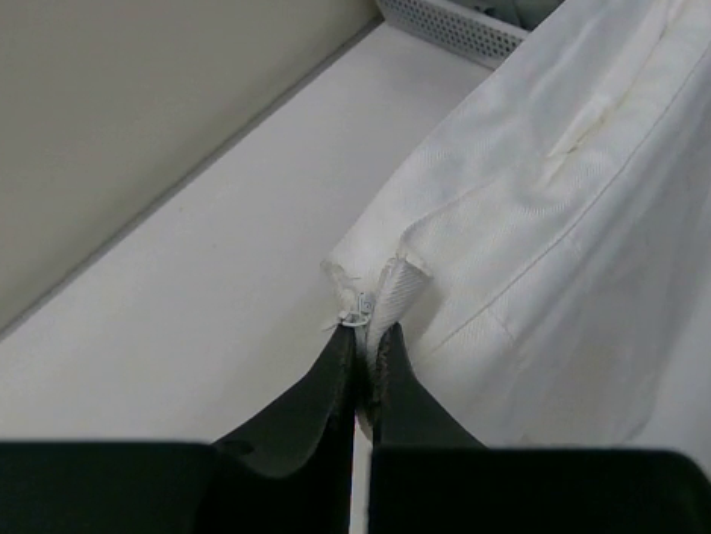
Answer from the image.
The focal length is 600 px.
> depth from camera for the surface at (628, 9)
roughly 21.8 cm
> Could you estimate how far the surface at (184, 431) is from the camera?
roughly 57.3 cm
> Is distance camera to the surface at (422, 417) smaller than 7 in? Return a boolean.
true
